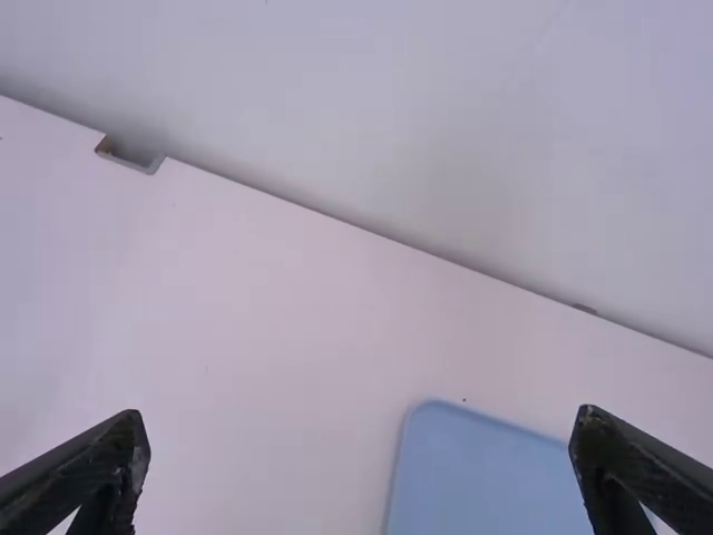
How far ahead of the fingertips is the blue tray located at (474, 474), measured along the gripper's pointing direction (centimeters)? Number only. 21.0
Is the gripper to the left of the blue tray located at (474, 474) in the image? Yes
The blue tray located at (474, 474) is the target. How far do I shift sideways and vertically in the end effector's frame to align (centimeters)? right by 10.6, down by 27.0
